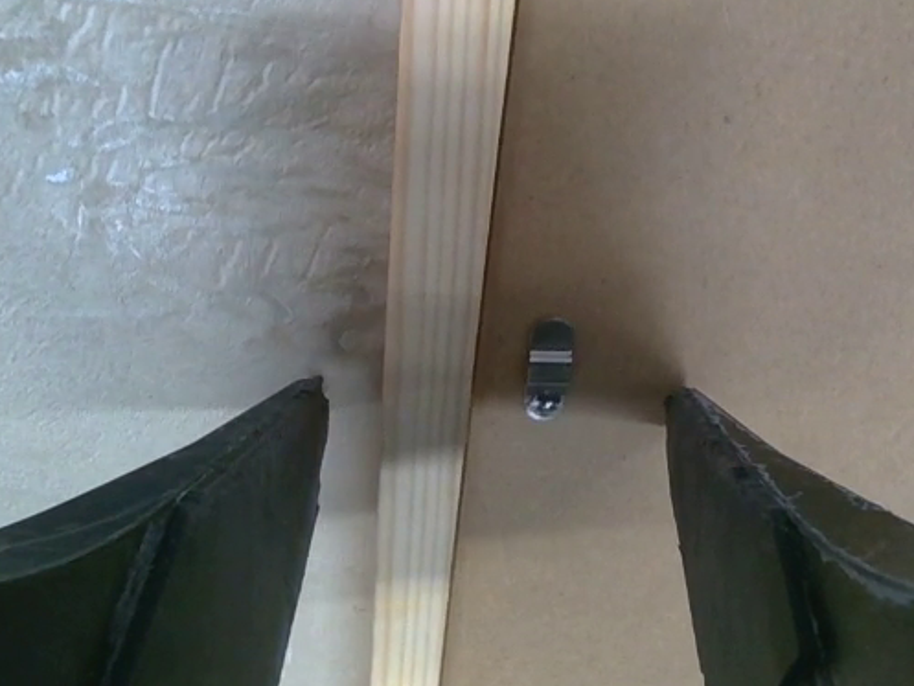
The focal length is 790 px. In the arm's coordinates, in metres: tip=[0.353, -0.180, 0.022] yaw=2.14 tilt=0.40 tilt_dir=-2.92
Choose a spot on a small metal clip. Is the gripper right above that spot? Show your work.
Small metal clip: at (552, 344)
Going straight down, the gripper lands at: (494, 382)
Gap right in the image ≈ 0.011 m
Gap up in the image ≈ 0.010 m
Image right, in the arm's axes = (cos(yaw), sin(yaw)) = (cos(2.14), sin(2.14)) = (-0.539, 0.842)
Image up, in the arm's axes = (-sin(yaw), cos(yaw)) = (-0.842, -0.539)
Move = gap right * image right + gap up * image up = 0.011 * (-0.539, 0.842) + 0.010 * (-0.842, -0.539) = (-0.014, 0.004) m
New position = tip + move = (0.353, -0.180) + (-0.014, 0.004) = (0.339, -0.176) m
Distance to move = sqrt((-0.014)^2 + 0.004^2) = 0.015 m
Lined up (within 0.02 m)? 0.015 < 0.02, so yes
